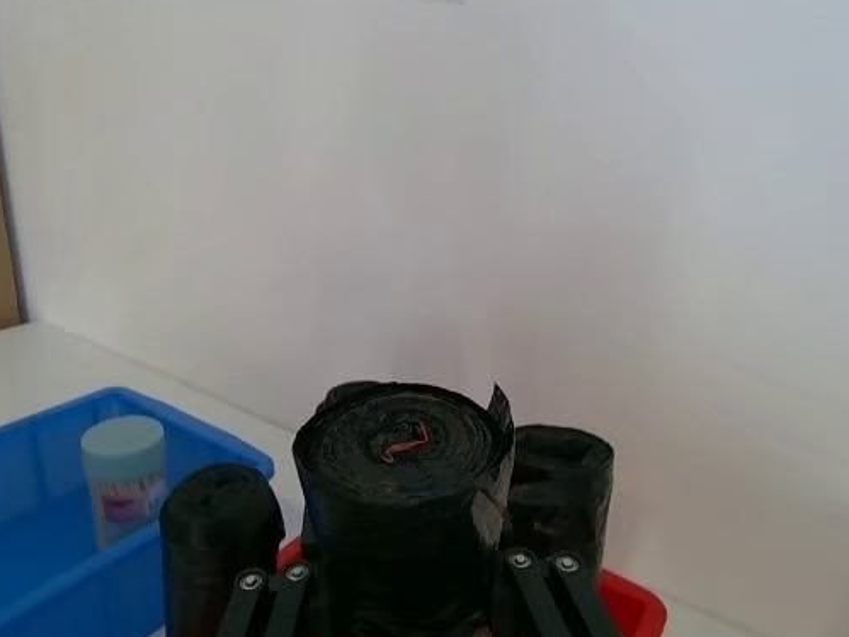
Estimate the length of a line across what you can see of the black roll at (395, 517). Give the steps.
Actual size ≈ 3.9 cm
Edges: (308, 513), (502, 523)
Apparent size = √((502 - 308)² + (523 - 513)²) = 194 px
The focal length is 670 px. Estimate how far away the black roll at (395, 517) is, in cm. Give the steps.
Depth = focal length · actual size / apparent size = 670 · 3.9 / 194 = 13.5 cm
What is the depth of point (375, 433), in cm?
13.9
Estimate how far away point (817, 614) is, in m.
0.370
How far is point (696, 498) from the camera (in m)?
0.396
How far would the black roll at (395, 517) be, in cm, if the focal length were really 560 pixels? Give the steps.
Depth = focal length · actual size / apparent size = 560 · 3.9 / 194 = 11.3 cm
